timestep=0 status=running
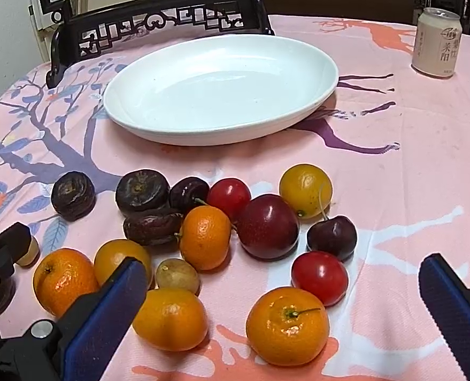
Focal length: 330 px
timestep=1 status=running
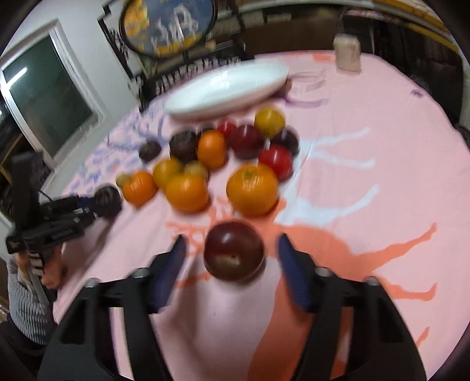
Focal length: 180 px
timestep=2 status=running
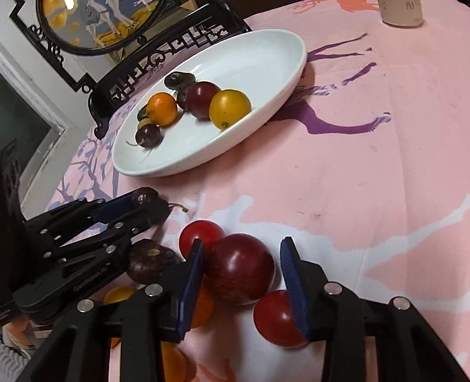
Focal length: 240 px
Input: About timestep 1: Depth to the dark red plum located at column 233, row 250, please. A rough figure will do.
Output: 10cm
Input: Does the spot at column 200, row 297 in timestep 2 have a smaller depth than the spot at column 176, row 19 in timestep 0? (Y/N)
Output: Y
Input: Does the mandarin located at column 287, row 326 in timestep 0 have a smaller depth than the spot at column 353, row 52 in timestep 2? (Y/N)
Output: Y
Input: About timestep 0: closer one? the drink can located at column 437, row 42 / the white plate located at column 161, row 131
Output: The white plate
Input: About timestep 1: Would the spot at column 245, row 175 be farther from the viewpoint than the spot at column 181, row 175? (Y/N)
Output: N
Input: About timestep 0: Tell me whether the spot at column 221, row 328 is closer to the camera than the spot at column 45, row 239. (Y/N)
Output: Y
